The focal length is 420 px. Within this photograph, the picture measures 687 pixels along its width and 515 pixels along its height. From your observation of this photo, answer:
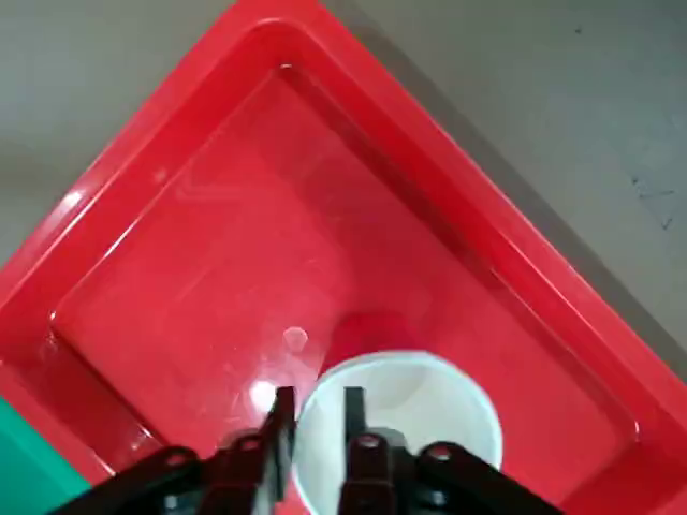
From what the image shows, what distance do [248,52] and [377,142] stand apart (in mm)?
76

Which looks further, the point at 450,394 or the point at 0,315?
the point at 0,315

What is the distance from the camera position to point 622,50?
8.16 inches

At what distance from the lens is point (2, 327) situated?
0.688 feet

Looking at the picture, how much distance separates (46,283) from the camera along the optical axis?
0.218 metres

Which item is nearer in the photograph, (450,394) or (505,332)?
(450,394)

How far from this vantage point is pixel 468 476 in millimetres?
93

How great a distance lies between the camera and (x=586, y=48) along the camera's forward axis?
0.208m

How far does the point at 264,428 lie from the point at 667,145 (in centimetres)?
23.5

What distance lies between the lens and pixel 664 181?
213mm

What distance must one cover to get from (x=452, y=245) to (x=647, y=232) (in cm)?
10.2

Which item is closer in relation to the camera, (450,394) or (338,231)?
(450,394)

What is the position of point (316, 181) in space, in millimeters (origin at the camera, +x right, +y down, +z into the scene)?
(-16, -42, 224)

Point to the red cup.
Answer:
(399, 424)

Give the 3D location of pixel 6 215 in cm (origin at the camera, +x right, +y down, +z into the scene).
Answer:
(-19.7, -2.6, 24.1)

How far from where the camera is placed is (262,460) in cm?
10.5

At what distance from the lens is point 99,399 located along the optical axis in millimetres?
233

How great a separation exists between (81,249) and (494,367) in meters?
0.232
